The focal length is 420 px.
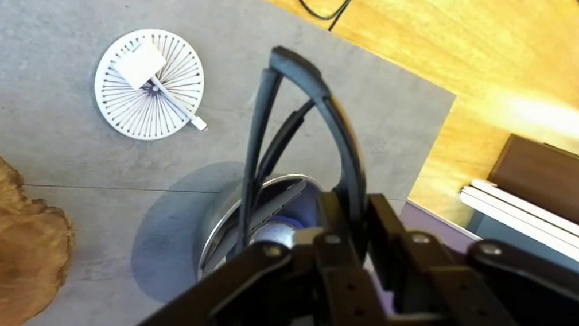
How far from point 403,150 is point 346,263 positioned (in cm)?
67.5

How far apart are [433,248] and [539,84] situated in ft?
12.98

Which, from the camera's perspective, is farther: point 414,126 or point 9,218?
point 414,126

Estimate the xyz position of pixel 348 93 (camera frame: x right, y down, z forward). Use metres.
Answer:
(0.082, -0.096, 0.592)

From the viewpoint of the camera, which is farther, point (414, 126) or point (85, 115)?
point (414, 126)

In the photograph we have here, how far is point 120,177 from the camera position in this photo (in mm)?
413

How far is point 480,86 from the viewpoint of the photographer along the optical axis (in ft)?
9.22

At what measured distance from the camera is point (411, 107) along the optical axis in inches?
28.11

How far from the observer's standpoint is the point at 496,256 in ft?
0.39

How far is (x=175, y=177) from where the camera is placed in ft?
1.50

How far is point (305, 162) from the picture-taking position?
1.925 feet

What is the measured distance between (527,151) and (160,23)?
4092 millimetres

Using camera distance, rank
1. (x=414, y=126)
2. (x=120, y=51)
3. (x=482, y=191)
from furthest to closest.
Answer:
(x=482, y=191) > (x=414, y=126) > (x=120, y=51)

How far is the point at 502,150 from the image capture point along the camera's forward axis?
3.90m

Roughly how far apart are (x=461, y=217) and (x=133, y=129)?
3.72m

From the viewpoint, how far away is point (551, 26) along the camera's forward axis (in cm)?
314.2

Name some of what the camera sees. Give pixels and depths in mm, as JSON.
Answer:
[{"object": "shades", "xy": [345, 139], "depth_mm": 140}]

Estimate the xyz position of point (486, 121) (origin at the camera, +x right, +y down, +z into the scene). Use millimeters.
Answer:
(1444, -299, 3153)
